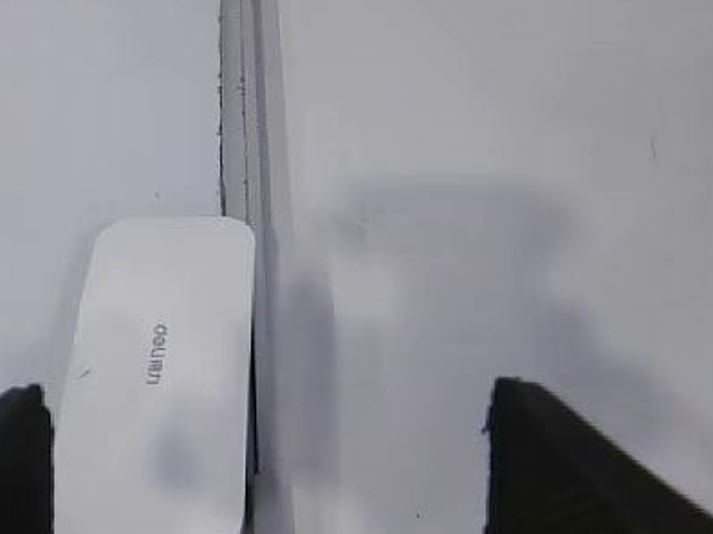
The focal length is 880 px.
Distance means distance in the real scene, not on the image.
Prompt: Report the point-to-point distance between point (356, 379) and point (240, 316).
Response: Around 2.4 inches

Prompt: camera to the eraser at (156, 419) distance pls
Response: Around 10.8 inches

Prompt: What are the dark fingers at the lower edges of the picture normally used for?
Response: Gripping and picking up objects

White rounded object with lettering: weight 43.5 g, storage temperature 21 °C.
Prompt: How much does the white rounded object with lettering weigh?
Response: The white rounded object weighs 43.5 g.

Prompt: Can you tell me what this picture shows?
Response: A white, rounded rectangular object with small grey lettering rests on a pale surface beside a long seam, with dark gripper fingers at the lower edges.

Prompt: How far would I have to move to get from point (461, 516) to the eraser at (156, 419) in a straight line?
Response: Around 4.4 inches

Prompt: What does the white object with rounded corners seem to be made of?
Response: It seems to be made of smooth plastic.

